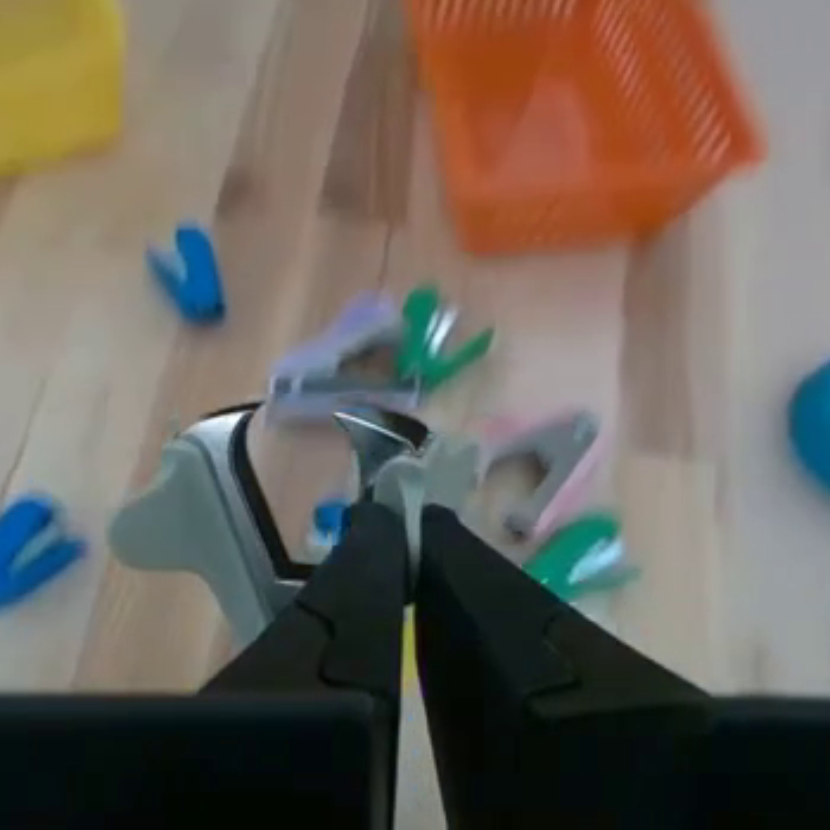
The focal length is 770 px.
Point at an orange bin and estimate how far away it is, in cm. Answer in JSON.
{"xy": [598, 129], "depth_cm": 35.0}
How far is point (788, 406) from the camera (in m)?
0.296
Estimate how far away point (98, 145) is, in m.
0.339
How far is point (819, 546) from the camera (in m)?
0.276
